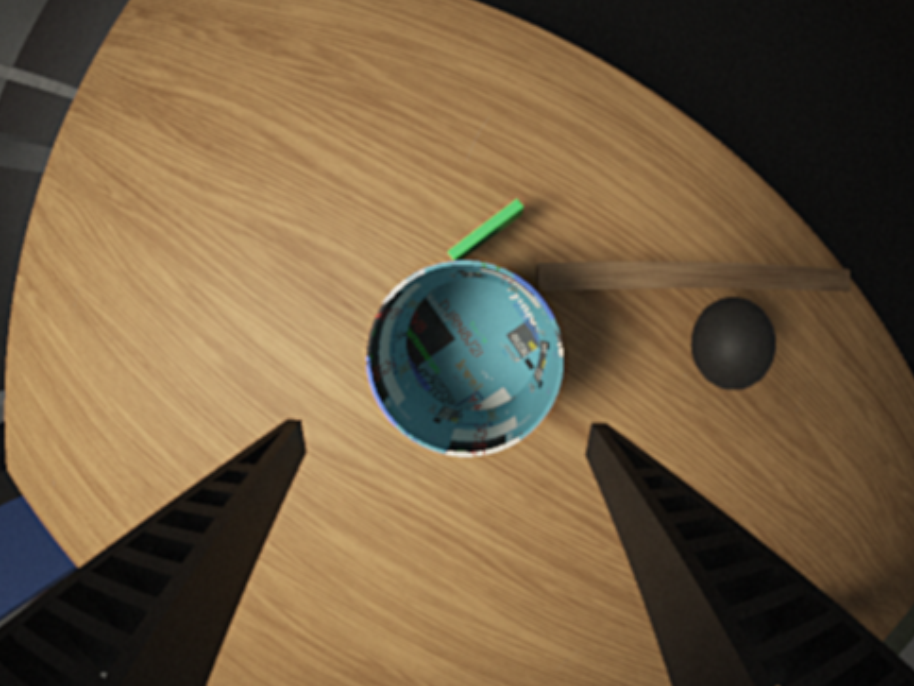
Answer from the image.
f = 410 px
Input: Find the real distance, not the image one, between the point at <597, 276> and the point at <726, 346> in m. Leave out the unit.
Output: 0.101
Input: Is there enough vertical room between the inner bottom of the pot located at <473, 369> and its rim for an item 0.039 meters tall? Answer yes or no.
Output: yes
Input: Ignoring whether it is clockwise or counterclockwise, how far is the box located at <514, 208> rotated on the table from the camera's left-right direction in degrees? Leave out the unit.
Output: 37
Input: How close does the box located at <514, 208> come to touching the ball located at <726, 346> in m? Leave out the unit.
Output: 0.145
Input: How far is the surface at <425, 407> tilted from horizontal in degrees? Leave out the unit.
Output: 84
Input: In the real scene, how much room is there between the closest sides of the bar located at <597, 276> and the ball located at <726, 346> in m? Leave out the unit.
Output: 0.009
